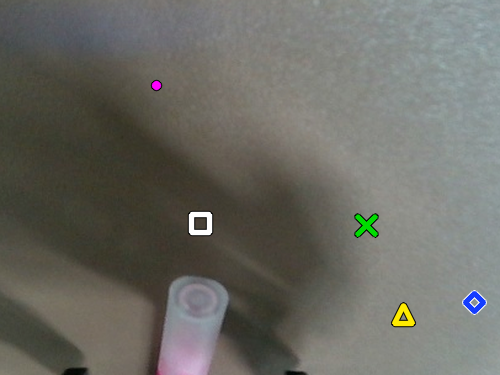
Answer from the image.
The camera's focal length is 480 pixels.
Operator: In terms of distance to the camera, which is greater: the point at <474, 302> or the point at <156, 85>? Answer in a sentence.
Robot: Between the point at <474, 302> and the point at <156, 85>, the one lying at greater depth is the point at <474, 302>.
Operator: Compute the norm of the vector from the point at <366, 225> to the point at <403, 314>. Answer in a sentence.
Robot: Going straight from the point at <366, 225> to the point at <403, 314> covers 37 millimeters.
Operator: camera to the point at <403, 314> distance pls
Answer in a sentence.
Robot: The camera is separated from the point at <403, 314> by 134 millimeters.
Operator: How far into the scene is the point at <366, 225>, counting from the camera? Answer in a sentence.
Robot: The point at <366, 225> appears at a camera distance of 114 millimeters.
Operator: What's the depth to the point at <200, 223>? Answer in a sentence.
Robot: The image puts the point at <200, 223> at a depth of 114 millimeters.
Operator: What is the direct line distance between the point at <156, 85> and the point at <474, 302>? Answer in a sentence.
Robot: A straight line from the point at <156, 85> to the point at <474, 302> would be 101 millimeters long.
